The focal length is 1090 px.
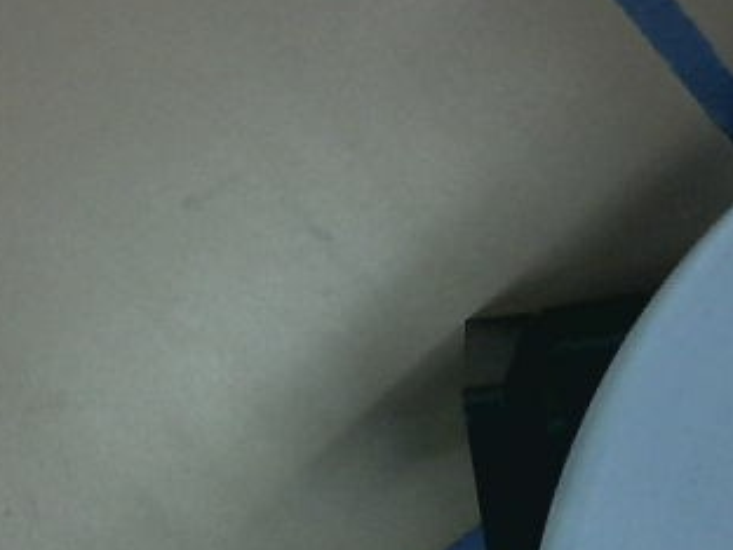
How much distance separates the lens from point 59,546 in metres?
0.271

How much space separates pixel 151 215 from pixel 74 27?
4.6 centimetres

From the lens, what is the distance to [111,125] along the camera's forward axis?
256 mm

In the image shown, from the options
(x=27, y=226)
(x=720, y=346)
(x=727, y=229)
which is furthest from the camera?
(x=27, y=226)

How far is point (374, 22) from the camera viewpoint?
0.247 m

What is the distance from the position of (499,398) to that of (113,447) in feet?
0.399

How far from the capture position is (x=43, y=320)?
10.38 inches

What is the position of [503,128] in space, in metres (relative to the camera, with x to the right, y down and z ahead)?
(0.031, -0.033, 0.247)

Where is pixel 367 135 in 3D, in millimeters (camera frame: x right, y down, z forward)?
(0, -32, 251)

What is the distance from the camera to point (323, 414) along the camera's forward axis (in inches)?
10.22

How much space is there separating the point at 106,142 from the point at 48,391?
6.3cm

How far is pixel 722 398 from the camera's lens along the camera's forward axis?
20.1 centimetres

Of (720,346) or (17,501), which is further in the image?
(17,501)

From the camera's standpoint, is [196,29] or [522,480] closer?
[522,480]

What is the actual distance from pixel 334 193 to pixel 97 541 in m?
0.106

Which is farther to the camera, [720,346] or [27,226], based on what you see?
[27,226]

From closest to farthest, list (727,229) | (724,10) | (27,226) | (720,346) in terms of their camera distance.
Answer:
(727,229) < (720,346) < (724,10) < (27,226)

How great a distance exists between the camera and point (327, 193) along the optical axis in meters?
0.253

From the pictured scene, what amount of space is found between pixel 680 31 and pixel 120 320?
144mm

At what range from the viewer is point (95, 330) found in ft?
0.862

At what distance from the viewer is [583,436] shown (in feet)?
0.563

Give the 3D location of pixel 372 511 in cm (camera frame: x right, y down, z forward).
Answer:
(0.1, 5.7, 26.2)
